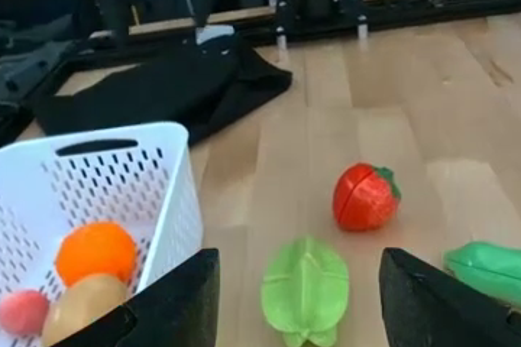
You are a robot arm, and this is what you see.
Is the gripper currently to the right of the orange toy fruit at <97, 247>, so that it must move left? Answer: yes
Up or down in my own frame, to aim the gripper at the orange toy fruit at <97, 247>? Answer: down
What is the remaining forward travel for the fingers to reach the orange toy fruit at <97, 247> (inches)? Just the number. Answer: 6.9
